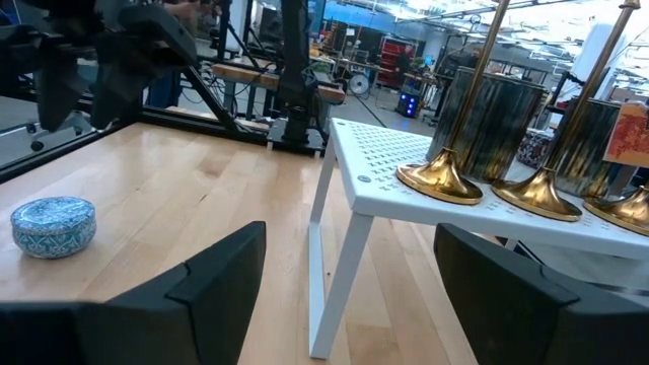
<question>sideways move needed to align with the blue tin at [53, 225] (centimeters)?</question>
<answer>Left 25.2 cm</answer>
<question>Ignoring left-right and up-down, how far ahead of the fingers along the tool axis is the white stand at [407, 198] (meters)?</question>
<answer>Roughly 0.103 m</answer>
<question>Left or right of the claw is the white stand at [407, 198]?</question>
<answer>Right</answer>
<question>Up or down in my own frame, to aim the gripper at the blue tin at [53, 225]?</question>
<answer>Down</answer>
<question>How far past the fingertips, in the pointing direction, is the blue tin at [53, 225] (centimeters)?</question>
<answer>Roughly 16.1 cm</answer>
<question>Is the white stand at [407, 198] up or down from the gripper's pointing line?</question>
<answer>Down</answer>
